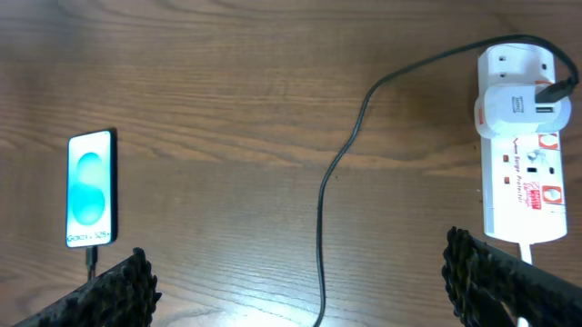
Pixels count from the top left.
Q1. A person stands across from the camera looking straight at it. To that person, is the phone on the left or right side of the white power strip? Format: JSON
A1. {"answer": "right"}

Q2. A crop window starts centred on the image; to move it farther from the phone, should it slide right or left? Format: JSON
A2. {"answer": "right"}

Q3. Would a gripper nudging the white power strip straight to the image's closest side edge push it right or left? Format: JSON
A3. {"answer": "right"}

